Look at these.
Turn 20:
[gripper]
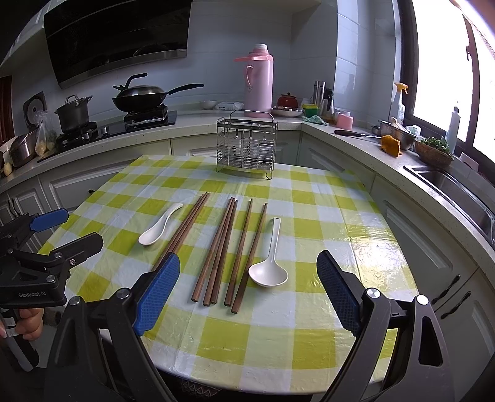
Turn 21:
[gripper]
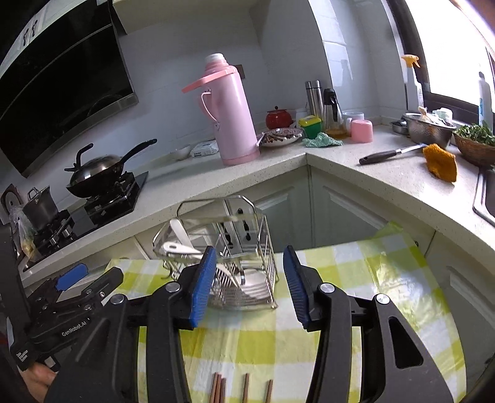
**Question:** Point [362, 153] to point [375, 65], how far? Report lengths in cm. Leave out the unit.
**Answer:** 61.9

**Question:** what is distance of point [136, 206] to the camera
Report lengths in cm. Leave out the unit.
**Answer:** 53.3

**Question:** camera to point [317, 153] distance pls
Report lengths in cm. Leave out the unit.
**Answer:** 53.0

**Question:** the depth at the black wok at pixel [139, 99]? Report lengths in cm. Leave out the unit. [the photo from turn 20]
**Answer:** 67.7

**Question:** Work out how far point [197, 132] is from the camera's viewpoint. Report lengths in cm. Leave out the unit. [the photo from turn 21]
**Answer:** 97.5

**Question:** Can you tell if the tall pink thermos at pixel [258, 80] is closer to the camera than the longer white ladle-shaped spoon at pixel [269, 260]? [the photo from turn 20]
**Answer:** nope

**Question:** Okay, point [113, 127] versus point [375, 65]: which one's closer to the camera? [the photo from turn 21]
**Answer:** point [375, 65]

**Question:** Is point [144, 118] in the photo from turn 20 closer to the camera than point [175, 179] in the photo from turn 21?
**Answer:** nope

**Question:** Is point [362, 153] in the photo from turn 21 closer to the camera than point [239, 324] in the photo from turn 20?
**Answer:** nope

